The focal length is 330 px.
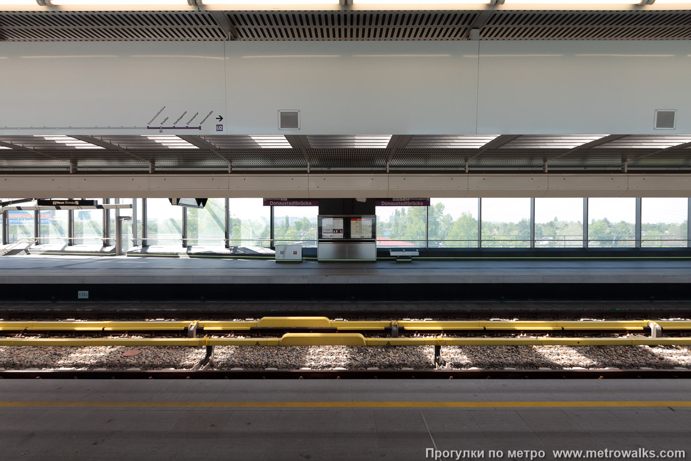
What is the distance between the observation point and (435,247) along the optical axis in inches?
627

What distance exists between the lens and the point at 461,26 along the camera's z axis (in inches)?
117

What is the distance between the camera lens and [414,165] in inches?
286

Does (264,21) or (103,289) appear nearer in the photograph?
(264,21)

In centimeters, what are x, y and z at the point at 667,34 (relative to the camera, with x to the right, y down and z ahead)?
(290, -176, 299)

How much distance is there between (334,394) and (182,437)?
5.96 ft

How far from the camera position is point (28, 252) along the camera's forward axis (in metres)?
17.5

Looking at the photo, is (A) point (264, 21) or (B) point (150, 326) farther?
(B) point (150, 326)

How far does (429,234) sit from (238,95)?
14022mm

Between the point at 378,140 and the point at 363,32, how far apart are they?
1.44 meters

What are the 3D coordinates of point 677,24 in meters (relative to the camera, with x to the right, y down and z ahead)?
(2.85, -1.77, 2.84)

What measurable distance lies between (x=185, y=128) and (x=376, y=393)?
3.88 m

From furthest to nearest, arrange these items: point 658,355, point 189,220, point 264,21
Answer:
point 189,220, point 658,355, point 264,21

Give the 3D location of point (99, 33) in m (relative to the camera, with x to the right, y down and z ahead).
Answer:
(-2.20, -1.76, 2.96)

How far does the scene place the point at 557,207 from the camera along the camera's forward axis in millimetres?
15812

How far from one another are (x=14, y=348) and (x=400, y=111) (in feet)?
28.2

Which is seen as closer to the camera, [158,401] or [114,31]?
[114,31]

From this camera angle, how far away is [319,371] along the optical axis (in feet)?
17.2

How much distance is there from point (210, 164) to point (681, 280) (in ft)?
46.7

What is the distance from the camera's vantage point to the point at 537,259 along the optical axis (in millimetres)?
15273

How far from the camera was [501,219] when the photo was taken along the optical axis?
1596cm

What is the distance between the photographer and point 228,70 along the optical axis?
3.02 m

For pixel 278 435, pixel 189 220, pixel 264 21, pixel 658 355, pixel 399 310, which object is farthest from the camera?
pixel 189 220
